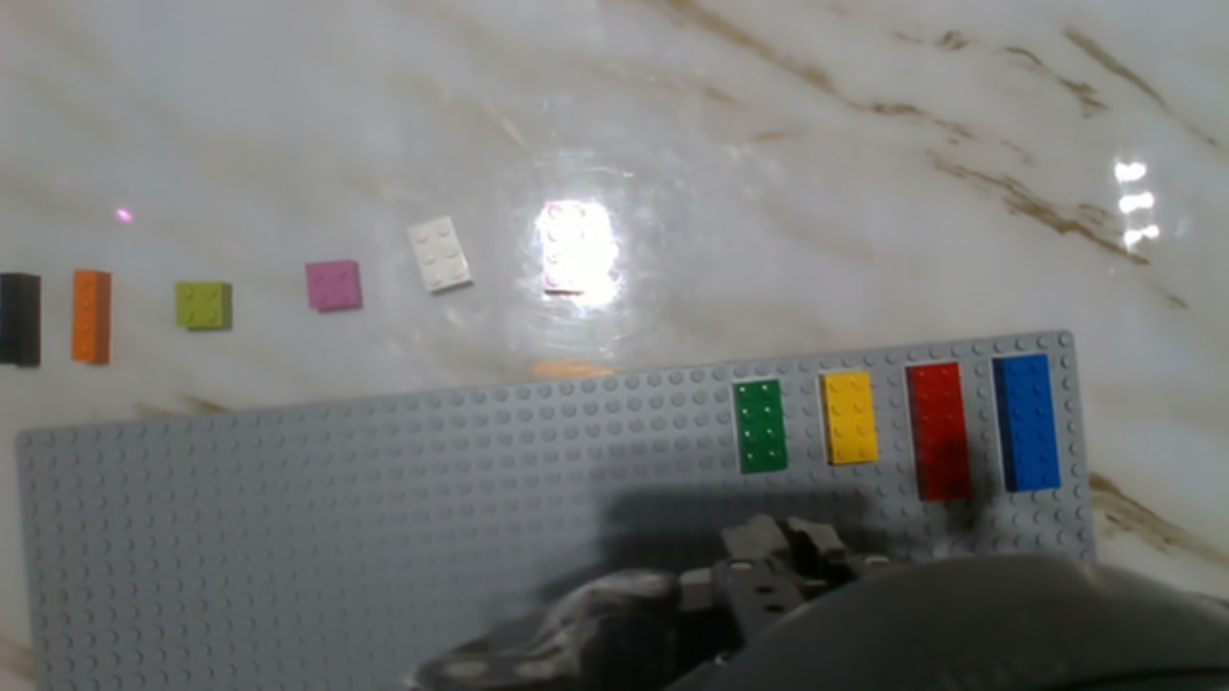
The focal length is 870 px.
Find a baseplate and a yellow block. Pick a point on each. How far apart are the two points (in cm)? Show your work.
Baseplate: at (279, 548), depth ≈ 31.0 cm
Yellow block: at (847, 386), depth ≈ 31.3 cm
Offset across the image ≈ 21.1 cm
Depth offset = 31.3 − 31.0 = 0.3 cm
Total distance = √(offset across the image² + depth offset²) = √(21.1² + 0.3²) = 21.1 cm
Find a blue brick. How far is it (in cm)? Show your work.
Position in the image: (1022, 373)
Edge pixels: (1020, 358), (1034, 490)
Span in pixels = √((1034 − 1020)² + (490 − 358)²) = 133 px
Real span ≈ 4.8 cm
Depth = focal length × real span / span in pixels = 870 × 4.8 / 133 = 31.4 cm
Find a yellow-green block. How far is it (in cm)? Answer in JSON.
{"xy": [202, 298], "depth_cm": 30.6}
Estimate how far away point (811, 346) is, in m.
0.320
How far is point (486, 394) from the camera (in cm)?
31.3
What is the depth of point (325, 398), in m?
0.313
